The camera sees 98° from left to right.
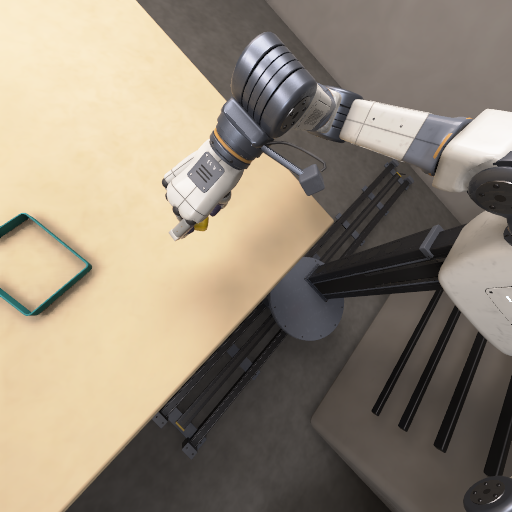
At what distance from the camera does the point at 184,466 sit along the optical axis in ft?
3.563

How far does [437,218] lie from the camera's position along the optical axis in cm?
208.0

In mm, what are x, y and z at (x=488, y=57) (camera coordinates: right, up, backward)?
(1503, 1283, -1426)

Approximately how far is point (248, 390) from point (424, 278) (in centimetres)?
105.9

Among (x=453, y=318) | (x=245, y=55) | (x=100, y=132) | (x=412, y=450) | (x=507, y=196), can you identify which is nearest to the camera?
(x=245, y=55)

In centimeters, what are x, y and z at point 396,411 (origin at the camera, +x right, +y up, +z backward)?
(61.8, -68.4, -97.0)

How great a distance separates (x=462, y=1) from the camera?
135.9 centimetres

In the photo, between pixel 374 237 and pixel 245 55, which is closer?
pixel 245 55

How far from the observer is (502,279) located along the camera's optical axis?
356mm

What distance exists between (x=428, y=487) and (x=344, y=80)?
275.0 cm

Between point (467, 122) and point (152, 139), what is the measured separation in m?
0.597

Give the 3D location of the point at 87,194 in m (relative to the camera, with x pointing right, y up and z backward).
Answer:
(-0.347, 0.127, -0.455)

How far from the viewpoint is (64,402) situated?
1.216 feet

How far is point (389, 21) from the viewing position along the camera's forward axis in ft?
5.319

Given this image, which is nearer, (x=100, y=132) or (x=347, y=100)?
(x=347, y=100)

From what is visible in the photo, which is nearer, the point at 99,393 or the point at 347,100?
the point at 99,393

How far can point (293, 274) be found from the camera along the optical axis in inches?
47.77

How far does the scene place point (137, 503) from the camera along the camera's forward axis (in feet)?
3.296

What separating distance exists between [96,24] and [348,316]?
176.4 centimetres

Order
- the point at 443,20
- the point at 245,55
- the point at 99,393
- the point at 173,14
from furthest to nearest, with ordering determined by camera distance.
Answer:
the point at 173,14 → the point at 443,20 → the point at 99,393 → the point at 245,55

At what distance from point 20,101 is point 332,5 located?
2.418 m

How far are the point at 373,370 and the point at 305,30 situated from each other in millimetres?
2814

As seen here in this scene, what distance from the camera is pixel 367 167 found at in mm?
1961
